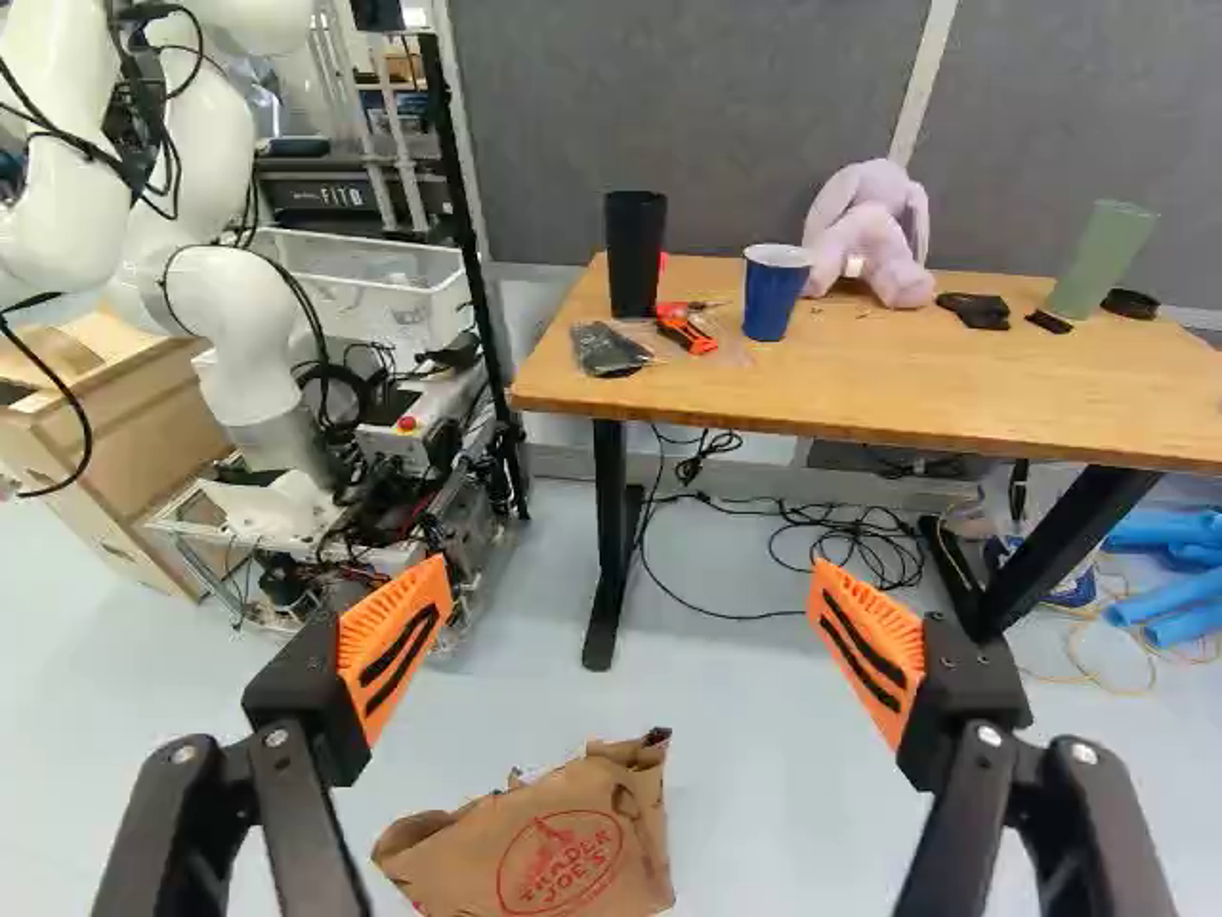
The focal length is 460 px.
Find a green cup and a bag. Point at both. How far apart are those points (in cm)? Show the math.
Green cup: at (1102, 256), depth ≈ 67.5 cm
Bag: at (562, 841), depth ≈ 61.2 cm
Offset in the image plane ≈ 116.4 cm
Depth offset = 67.5 − 61.2 = 6.3 cm
Distance = √(offset in the image plane² + depth offset²) = √(116.4² + 6.3²) = 116.6 cm
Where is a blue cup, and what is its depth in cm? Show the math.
Location: (774, 295)
Edges: (774, 341), (777, 246)
Size in pixels = √((777 − 774)² + (341 − 246)²) = 95 px
Physical size ≈ 13.1 cm
Distance = focal length × physical size / size in pixels = 460 × 13.1 / 95 = 63.4 cm
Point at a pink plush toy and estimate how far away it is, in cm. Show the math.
Location: (869, 235)
Edges: (802, 234), (928, 234)
Size in pixels = 928 − 802 = 126 px
Physical size ≈ 21.1 cm
Distance = focal length × physical size / size in pixels = 460 × 21.1 / 126 = 77.0 cm
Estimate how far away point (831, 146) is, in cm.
85.8
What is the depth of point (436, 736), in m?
0.86
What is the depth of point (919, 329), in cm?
68.4
